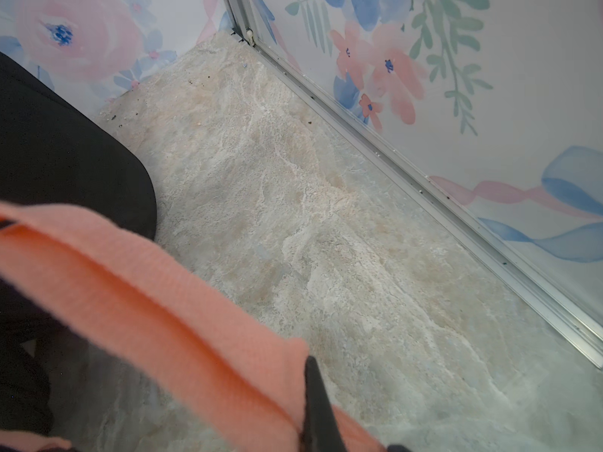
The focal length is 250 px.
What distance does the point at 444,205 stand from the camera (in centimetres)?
30.7

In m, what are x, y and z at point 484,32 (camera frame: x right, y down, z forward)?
(0.130, -0.128, 0.178)

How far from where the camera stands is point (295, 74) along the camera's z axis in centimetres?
43.1

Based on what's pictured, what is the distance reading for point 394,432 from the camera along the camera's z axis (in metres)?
0.20

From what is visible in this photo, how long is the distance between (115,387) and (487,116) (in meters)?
0.41

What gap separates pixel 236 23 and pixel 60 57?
0.916 feet

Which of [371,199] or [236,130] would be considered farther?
[236,130]

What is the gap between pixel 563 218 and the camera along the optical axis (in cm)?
21.0

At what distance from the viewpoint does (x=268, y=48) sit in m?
0.47

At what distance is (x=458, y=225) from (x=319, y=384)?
0.893ft

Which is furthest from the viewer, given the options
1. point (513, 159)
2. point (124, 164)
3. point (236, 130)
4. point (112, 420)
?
point (236, 130)

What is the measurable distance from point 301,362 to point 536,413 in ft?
0.75

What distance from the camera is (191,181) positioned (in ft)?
1.10

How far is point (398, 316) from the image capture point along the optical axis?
0.767 ft

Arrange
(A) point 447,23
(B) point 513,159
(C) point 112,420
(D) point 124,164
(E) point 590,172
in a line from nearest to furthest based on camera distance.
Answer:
1. (E) point 590,172
2. (A) point 447,23
3. (B) point 513,159
4. (C) point 112,420
5. (D) point 124,164

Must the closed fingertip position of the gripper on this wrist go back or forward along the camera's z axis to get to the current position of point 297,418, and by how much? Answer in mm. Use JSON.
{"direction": "back", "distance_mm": 26}

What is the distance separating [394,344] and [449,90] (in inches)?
8.62

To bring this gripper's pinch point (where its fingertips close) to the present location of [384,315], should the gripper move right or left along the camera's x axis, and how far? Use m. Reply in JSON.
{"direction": "right", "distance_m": 0.076}

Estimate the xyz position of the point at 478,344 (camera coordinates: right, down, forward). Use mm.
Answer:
(153, 95, 216)

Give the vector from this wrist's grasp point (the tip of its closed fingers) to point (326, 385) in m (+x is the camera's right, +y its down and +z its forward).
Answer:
(0.020, 0.079, 0.126)

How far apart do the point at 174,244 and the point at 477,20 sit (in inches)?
13.39

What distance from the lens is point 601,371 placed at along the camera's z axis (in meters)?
0.20

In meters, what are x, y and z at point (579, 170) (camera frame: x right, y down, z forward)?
(0.199, -0.037, 0.179)

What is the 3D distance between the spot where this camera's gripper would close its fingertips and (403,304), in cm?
17.2

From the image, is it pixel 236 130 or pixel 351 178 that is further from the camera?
pixel 236 130

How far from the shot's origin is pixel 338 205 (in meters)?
0.29
